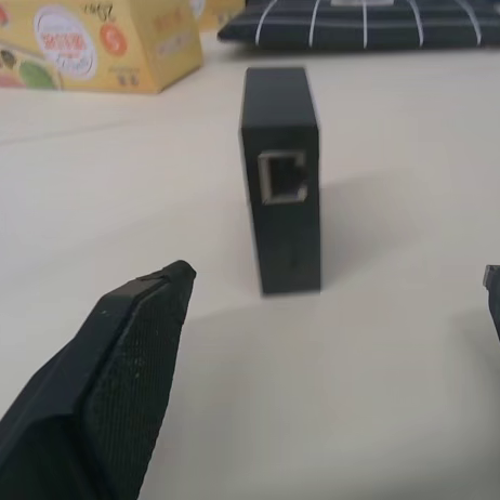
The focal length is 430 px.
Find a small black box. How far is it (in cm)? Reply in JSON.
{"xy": [279, 136], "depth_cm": 10.5}
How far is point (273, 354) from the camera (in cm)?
11.8
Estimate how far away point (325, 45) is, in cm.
33.6
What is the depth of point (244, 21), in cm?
34.1
